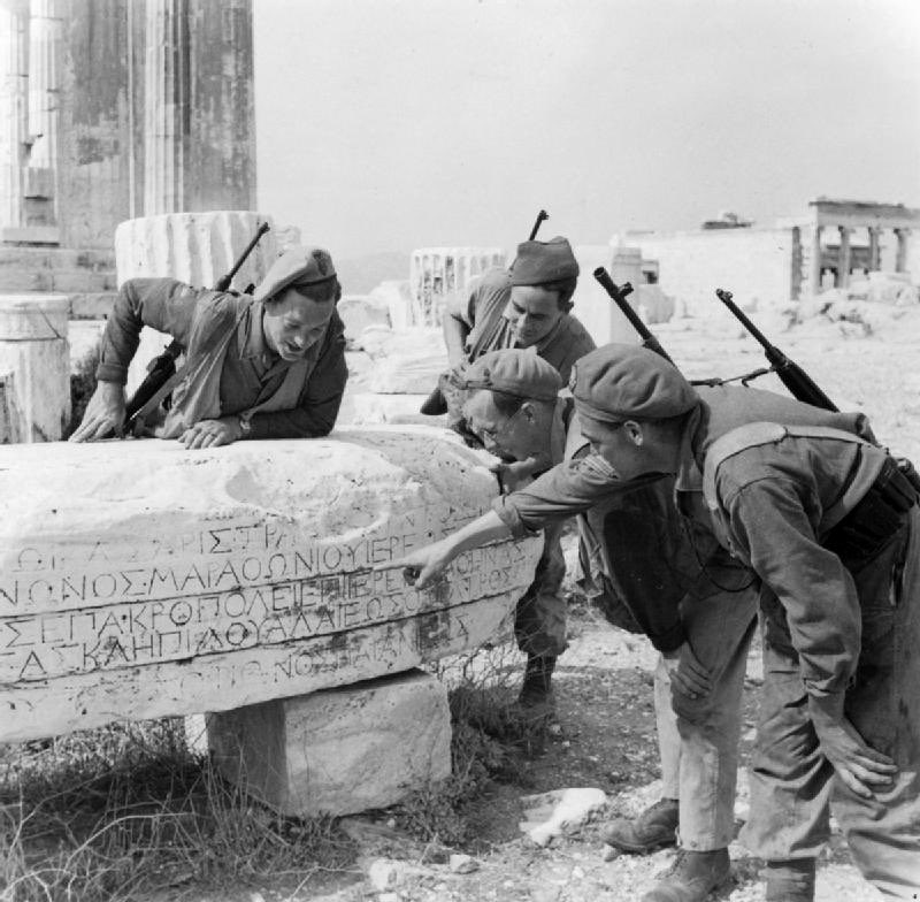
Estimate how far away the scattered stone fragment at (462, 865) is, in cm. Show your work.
Opposite edges: (449, 864), (479, 864)
True size ≈ 8.4 cm
Apparent size = 479 − 449 = 30 px
Focal length ≈ 1200 px
Distance from the camera = focal length × true size ÷ apparent size = 1200 × 8.4 ÷ 30 = 336.0 cm
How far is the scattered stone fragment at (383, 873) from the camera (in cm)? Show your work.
Opposite edges: (366, 875), (404, 875)
True size ≈ 10.4 cm
Apparent size = 404 − 366 = 38 px
Distance from the camera = focal length × true size ÷ apparent size = 1200 × 10.4 ÷ 38 = 328.4 cm
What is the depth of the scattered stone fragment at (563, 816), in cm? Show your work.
Opposite edges: (524, 836), (602, 790)
True size ≈ 28.7 cm
Apparent size = √((602 − 524)² + (836 − 790)²) = 91 px
Distance from the camera = focal length × true size ÷ apparent size = 1200 × 28.7 ÷ 91 = 378.5 cm
